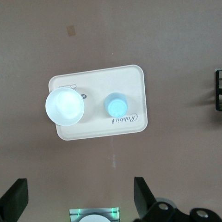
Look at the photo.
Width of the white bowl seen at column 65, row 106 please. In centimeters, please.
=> 11.7 centimetres
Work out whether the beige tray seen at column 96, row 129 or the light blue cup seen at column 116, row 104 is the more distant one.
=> The beige tray
